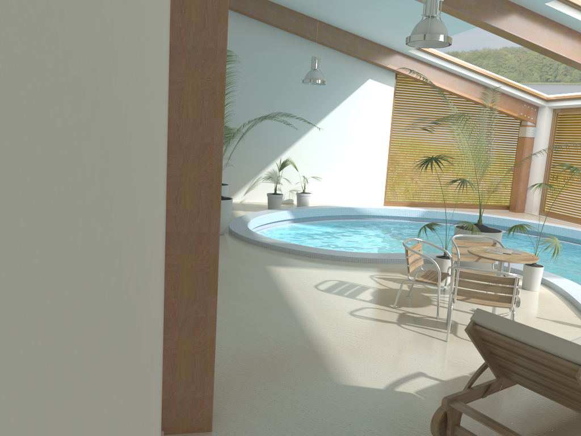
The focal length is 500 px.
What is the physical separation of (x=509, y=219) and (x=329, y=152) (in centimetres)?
492

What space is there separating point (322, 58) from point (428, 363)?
10.4 m

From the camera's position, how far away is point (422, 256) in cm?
530

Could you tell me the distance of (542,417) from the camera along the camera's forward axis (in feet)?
11.4

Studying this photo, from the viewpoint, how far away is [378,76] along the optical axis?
13.5 metres

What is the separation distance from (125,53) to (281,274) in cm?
611

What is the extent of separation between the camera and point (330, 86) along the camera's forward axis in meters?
13.3

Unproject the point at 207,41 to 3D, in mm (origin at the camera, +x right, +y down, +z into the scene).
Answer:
(-442, -937, 2677)

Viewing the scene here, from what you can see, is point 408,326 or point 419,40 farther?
point 419,40

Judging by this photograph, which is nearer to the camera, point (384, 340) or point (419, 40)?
point (384, 340)

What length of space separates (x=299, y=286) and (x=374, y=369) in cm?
223

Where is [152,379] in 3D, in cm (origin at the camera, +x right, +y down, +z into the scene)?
(-44, 52, 162)

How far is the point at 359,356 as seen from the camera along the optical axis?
426 centimetres

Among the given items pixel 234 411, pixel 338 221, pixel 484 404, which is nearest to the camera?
pixel 234 411

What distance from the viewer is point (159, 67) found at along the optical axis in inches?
60.6

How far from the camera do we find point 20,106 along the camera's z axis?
0.70 ft

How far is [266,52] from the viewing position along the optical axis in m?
12.8

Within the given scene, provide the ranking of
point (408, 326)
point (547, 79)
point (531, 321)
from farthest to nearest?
point (547, 79) > point (531, 321) > point (408, 326)

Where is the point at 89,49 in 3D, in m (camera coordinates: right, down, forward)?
(-0.15, -0.12, 0.37)

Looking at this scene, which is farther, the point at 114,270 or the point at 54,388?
the point at 114,270

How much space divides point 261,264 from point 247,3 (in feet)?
25.6

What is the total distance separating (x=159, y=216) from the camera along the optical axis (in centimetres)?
185

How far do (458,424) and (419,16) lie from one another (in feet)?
30.0
